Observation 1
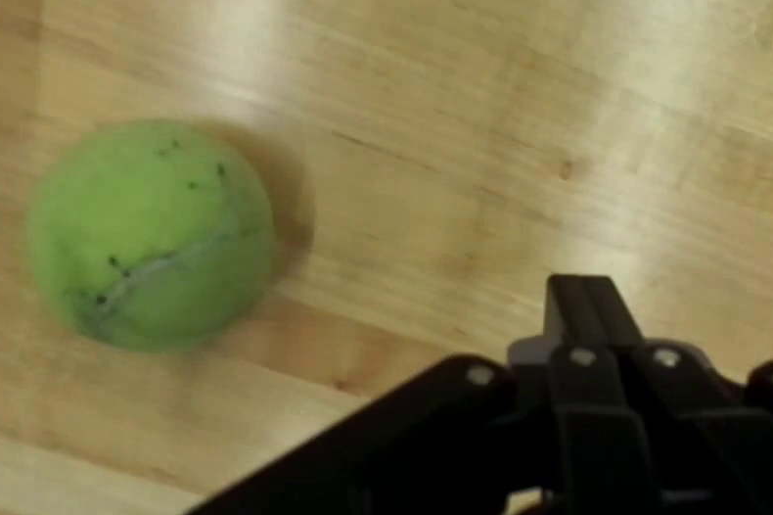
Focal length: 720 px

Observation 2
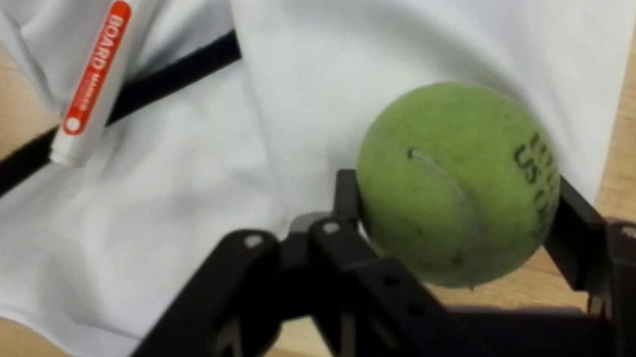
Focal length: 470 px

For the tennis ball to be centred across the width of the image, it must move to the left.
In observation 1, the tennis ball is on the left.
